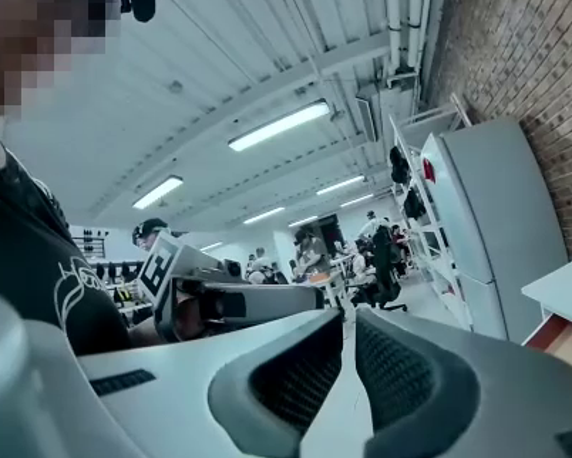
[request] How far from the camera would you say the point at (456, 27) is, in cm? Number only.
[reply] 83.4
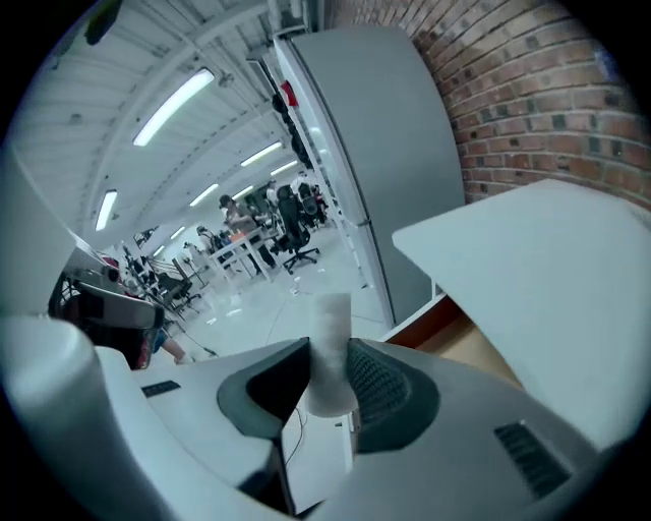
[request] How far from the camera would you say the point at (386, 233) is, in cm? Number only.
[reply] 63.4
